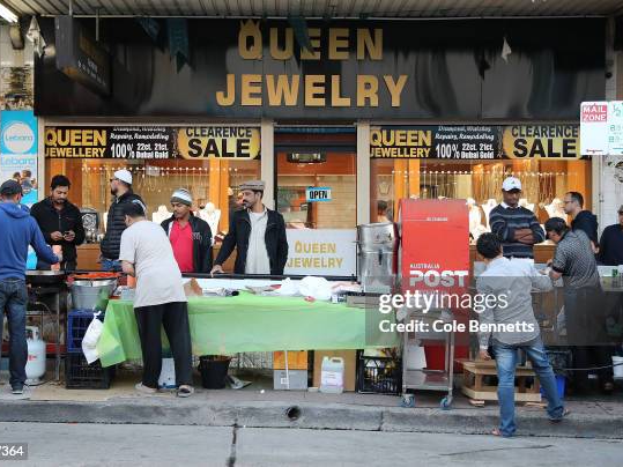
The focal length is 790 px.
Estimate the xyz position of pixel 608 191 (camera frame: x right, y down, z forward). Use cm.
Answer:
(423, -60, 1137)

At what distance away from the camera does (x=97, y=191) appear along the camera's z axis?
451 inches

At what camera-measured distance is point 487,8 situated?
426 inches

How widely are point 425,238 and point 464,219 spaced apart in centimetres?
40

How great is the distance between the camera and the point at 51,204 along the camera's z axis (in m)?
9.41

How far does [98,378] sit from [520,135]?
6985 mm

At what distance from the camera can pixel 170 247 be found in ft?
24.7

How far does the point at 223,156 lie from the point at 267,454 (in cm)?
602

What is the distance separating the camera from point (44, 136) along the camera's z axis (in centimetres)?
1122

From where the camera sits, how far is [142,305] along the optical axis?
7344 mm

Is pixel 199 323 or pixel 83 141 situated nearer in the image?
pixel 199 323

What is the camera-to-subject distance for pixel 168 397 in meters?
7.43

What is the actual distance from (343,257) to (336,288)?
5.17ft

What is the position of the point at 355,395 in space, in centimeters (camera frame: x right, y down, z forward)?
(42, 156, 763)

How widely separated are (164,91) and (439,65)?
389 centimetres

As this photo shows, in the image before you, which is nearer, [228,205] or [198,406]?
[198,406]

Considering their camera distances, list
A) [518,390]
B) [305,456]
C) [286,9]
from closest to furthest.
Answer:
[305,456], [518,390], [286,9]

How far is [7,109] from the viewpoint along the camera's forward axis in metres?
11.1

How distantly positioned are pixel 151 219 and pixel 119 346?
4.20 meters

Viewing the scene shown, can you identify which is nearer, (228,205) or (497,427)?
(497,427)

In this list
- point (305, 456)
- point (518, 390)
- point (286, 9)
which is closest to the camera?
point (305, 456)

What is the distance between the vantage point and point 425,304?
734 centimetres

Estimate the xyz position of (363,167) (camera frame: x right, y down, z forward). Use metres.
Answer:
(0.75, -0.95, 11.40)
